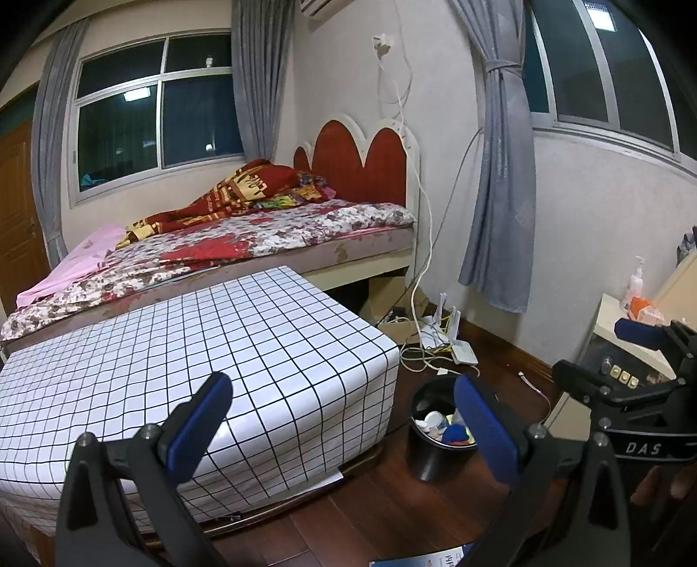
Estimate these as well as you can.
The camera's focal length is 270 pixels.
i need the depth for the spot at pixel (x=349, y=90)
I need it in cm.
131.8 centimeters
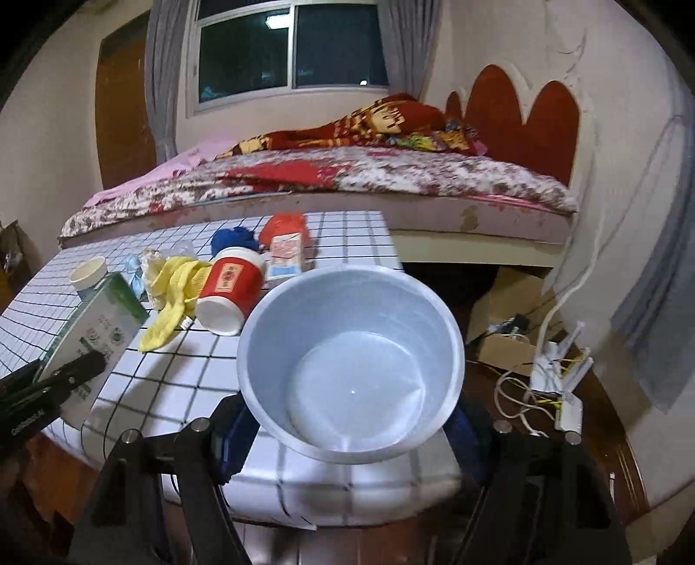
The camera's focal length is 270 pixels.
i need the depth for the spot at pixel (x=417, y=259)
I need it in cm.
71.5 centimeters
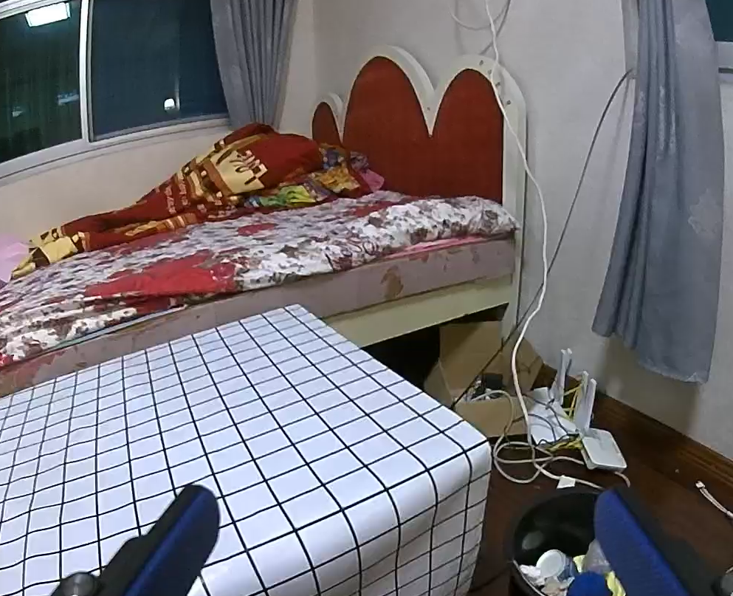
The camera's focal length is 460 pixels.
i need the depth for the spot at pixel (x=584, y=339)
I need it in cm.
113.8 centimeters
